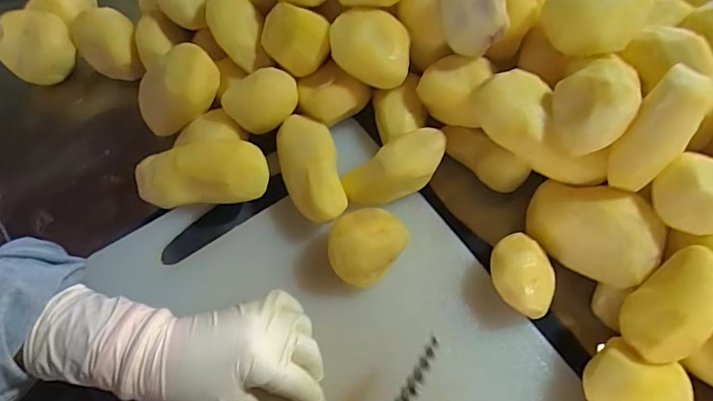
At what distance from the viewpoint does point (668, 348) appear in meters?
0.321

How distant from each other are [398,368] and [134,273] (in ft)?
0.731

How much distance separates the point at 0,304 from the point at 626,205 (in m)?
0.414

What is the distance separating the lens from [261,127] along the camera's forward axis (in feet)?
1.439

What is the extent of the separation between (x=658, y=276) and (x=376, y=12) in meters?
0.303

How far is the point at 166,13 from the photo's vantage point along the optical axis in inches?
18.58

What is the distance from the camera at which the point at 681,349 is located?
319 mm

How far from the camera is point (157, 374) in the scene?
299 millimetres

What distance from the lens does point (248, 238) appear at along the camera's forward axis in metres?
0.416

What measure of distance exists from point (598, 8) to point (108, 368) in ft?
1.349

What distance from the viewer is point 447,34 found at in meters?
0.418

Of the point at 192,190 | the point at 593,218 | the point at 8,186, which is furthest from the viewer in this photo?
the point at 8,186

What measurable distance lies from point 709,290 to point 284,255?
0.302 metres

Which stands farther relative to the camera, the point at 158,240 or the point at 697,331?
the point at 158,240

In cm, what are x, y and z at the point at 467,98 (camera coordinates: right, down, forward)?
(9.3, -8.5, 40.9)

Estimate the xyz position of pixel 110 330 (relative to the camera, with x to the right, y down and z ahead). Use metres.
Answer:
(-0.152, 0.081, 0.303)

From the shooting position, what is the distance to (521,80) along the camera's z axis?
0.384 metres

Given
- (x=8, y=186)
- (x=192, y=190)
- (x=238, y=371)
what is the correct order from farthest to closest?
(x=8, y=186) > (x=192, y=190) > (x=238, y=371)

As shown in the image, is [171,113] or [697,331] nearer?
[697,331]

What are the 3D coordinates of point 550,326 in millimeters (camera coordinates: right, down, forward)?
(152, 99, 384)

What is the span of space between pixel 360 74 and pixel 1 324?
31.1cm

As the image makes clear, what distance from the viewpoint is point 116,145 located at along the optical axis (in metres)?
0.470
